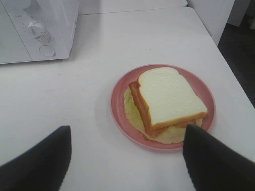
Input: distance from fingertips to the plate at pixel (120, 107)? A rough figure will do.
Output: 30 centimeters.
